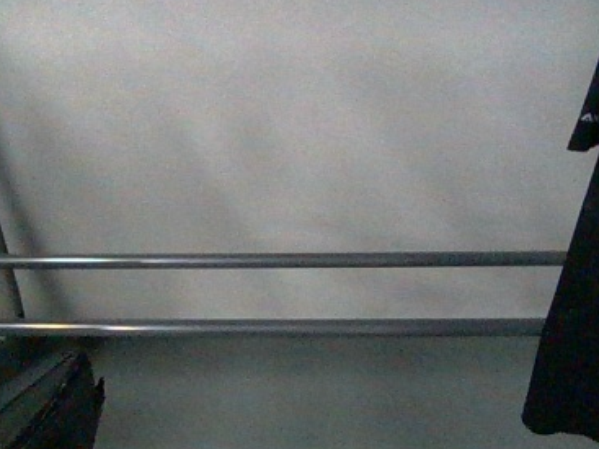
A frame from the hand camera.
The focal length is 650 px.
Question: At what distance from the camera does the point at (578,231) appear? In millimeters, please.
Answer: It's roughly 763 mm from the lens.

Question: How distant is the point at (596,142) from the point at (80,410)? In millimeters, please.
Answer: Estimated: 726 mm.

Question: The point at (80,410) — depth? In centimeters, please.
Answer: The point at (80,410) sits about 9.3 cm away.

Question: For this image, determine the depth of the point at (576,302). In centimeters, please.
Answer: Roughly 79.8 cm.

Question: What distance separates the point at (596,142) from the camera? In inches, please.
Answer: It's roughly 28.1 in from the lens.

